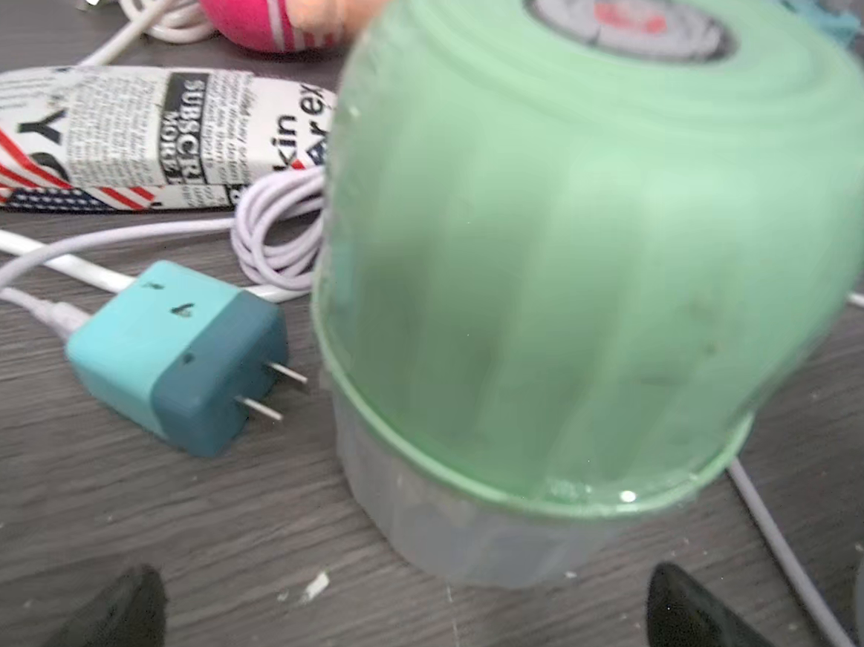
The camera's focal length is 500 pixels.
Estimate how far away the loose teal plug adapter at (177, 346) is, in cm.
13.0
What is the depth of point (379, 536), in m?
0.127
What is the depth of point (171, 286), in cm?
14.0
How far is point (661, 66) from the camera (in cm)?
6.1
